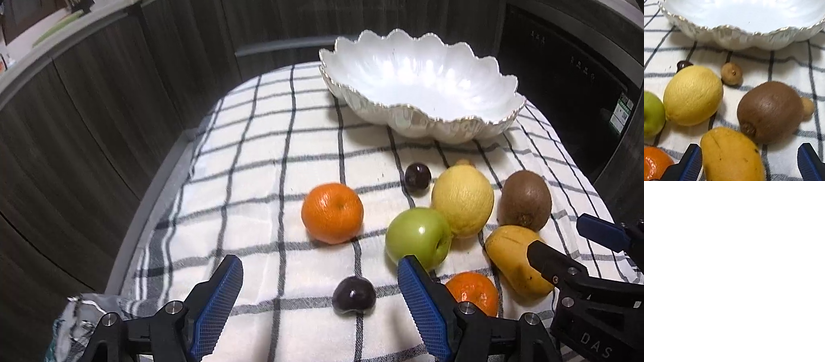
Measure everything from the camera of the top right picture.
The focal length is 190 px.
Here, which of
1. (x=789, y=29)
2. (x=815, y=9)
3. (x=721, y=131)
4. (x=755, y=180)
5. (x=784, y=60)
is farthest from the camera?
(x=815, y=9)

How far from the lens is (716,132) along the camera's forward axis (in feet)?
0.52

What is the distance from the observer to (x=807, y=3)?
0.30 m

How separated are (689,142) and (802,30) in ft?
0.58

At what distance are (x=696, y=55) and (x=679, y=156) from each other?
0.472 ft

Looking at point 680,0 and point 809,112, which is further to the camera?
point 680,0

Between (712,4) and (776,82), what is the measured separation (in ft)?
0.82

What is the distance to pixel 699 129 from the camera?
0.19 metres

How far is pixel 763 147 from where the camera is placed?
0.573ft

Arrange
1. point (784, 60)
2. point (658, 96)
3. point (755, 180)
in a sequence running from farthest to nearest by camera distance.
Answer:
point (784, 60) → point (658, 96) → point (755, 180)

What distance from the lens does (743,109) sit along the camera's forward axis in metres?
0.16

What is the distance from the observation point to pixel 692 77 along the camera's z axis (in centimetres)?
16.6

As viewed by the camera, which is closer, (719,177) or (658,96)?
(719,177)

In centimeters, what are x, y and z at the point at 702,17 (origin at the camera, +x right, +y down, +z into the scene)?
(-5.8, -12.9, 31.2)

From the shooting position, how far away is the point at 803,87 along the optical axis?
22.2 centimetres

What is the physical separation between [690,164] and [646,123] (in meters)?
0.09

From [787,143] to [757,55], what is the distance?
0.13 metres

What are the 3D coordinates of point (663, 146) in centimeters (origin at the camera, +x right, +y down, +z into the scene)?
(-7.4, 5.6, 17.6)

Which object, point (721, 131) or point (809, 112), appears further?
point (809, 112)

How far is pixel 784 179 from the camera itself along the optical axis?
0.15m

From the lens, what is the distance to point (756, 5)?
13.52 inches

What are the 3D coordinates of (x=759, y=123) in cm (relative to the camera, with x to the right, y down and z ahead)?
(2.1, 2.7, 15.2)

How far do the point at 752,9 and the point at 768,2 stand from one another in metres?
0.05
